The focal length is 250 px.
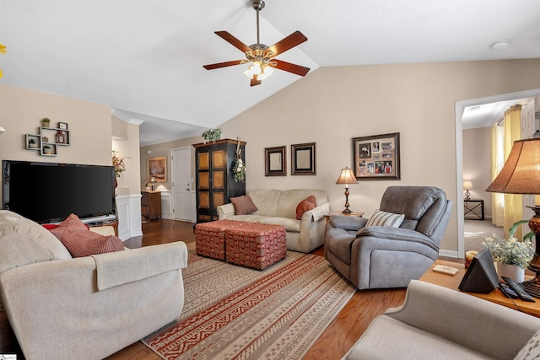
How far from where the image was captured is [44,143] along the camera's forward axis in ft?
11.3

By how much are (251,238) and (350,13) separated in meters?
2.67

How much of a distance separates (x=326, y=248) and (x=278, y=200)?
5.74 feet

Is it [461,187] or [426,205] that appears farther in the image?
[461,187]

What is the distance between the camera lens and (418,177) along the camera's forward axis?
365 centimetres

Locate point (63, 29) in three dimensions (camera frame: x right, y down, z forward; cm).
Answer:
(-215, -157, 263)

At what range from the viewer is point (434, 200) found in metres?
2.62

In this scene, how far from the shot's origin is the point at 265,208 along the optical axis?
4727mm

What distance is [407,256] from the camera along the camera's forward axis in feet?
7.89

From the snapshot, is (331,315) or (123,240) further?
(123,240)

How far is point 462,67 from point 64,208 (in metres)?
5.56

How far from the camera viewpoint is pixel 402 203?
2.83 m

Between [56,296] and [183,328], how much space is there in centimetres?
88

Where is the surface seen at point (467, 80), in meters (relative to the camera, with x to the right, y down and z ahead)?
(2.60, -1.31, 3.31)

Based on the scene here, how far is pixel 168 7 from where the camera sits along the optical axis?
2629mm

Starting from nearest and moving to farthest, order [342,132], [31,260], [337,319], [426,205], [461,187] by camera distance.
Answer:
1. [31,260]
2. [337,319]
3. [426,205]
4. [461,187]
5. [342,132]

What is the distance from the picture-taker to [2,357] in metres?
1.28

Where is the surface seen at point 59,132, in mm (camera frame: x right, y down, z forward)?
(-3014, -676, 3607)

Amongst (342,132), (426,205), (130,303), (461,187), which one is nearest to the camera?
(130,303)

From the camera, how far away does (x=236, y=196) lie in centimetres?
524

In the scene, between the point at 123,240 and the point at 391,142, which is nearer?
the point at 391,142

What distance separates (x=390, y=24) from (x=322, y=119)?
76.9 inches

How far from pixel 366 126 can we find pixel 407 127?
1.90 ft
